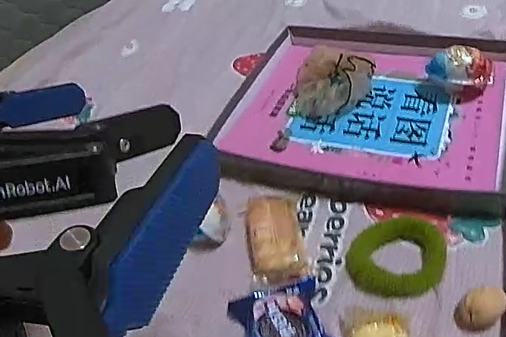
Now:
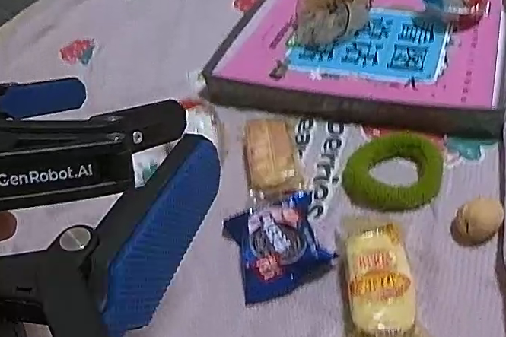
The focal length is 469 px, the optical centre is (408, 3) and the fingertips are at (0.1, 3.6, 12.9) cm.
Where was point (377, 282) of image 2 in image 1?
out of view
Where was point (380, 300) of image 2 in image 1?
out of view
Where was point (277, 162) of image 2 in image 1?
[280, 246]
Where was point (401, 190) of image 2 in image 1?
[404, 277]
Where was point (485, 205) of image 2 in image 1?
[489, 295]
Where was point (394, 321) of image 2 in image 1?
out of view
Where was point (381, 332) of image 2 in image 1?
out of view
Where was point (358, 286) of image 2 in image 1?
out of view
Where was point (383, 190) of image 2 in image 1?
[387, 277]
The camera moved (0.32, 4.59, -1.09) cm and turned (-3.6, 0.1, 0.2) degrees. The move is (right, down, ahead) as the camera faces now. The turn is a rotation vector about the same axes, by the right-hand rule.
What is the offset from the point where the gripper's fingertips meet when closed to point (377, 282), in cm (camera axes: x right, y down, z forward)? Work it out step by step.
In image 1: out of view, so can't triangulate
Depth by eye ≈ 25.0 cm
Right of the camera ≈ -1.9 cm
Down from the camera ≈ 17.1 cm
Offset = (right, down, depth) − fingertips = (-1.9, 17.1, 25.0) − (0.1, 3.6, 12.9) = (-2.0, 13.5, 12.1) cm
Between the fingers? no
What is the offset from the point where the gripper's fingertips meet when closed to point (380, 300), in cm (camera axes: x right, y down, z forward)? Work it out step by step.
In image 1: out of view, so can't triangulate
Depth by eye ≈ 23.9 cm
Right of the camera ≈ -1.7 cm
Down from the camera ≈ 17.7 cm
Offset = (right, down, depth) − fingertips = (-1.7, 17.7, 23.9) − (0.1, 3.6, 12.9) = (-1.8, 14.1, 11.0) cm
Between the fingers? no
